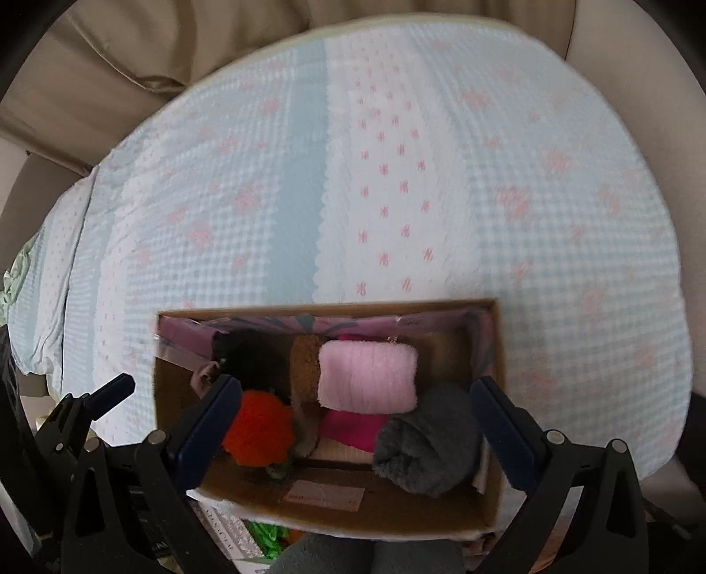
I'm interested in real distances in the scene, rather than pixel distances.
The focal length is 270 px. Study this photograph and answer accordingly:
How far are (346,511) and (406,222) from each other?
0.279 meters

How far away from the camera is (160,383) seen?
0.223 m

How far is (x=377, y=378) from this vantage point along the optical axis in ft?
0.572

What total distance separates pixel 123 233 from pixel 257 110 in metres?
0.388

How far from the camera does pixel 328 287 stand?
0.286m

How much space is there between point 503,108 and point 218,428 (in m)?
0.463

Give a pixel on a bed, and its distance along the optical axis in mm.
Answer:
(397,176), 294 mm

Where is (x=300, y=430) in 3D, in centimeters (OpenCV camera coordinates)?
(-4.7, 12.1, 22.5)

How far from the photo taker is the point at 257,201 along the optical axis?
0.336 metres

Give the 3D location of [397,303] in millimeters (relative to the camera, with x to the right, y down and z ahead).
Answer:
(28, 3, 169)

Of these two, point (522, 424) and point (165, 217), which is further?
point (165, 217)

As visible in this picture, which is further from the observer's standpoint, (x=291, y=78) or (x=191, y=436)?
(x=291, y=78)

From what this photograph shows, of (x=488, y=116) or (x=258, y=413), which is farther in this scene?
(x=488, y=116)

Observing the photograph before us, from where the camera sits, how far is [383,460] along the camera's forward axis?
18.0cm

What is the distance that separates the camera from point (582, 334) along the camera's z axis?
20.6 centimetres

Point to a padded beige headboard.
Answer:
(132, 53)

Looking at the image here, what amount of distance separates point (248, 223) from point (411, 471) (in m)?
0.333

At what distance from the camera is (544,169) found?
0.247 m

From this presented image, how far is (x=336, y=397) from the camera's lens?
0.594 ft
